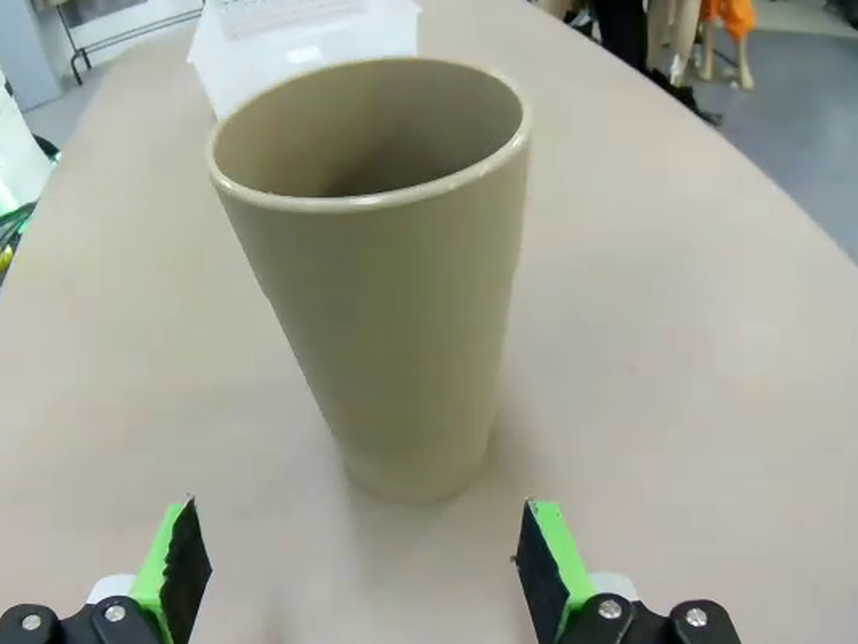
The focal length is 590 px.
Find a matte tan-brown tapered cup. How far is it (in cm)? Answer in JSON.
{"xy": [368, 179], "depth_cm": 20.2}
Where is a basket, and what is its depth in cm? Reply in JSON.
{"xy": [326, 34], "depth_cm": 46.2}
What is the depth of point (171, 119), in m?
0.549
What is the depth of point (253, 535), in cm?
23.7
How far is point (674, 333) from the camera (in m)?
0.273
